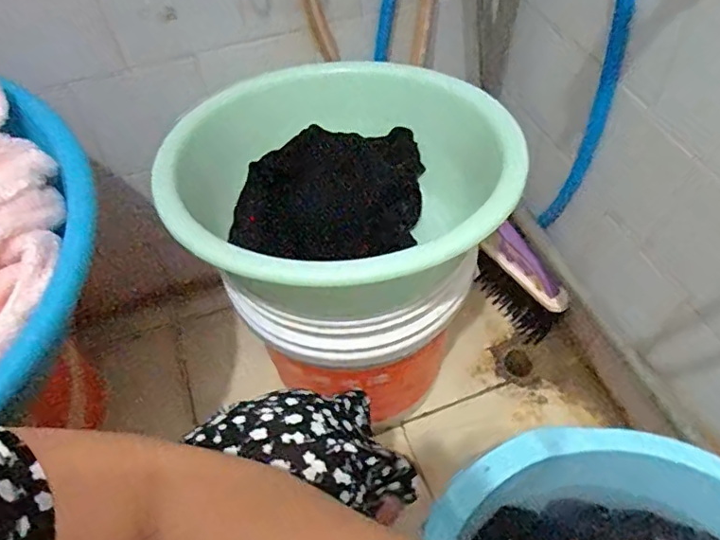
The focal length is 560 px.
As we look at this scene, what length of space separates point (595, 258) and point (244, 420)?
0.567 m

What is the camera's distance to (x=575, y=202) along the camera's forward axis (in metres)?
0.769

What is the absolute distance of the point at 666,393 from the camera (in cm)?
67.0

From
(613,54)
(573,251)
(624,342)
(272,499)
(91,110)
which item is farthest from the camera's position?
(573,251)

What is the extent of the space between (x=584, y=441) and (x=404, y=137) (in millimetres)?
396

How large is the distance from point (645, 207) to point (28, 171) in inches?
25.19

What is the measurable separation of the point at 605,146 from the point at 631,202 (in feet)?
0.245

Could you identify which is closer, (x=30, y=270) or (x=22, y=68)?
(x=30, y=270)

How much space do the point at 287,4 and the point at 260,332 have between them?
380 mm

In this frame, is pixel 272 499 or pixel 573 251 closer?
pixel 272 499

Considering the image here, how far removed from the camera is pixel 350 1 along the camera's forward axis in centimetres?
70.4

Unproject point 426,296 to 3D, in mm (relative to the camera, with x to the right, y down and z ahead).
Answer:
(66, 25, 552)

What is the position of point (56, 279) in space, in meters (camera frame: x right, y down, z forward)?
(-0.233, 0.006, 0.429)

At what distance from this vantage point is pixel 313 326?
564 millimetres

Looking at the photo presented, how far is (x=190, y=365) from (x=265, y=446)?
696 mm

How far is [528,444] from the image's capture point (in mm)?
466

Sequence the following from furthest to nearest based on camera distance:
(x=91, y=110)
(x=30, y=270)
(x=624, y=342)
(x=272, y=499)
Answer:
(x=624, y=342) > (x=91, y=110) > (x=30, y=270) > (x=272, y=499)

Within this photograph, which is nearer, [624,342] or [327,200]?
[327,200]

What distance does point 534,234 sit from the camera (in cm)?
86.3

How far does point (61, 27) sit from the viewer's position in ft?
2.247

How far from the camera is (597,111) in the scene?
65.5 centimetres

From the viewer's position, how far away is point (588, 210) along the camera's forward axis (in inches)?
29.47

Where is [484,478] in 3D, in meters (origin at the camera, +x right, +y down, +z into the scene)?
(0.099, 0.165, 0.452)
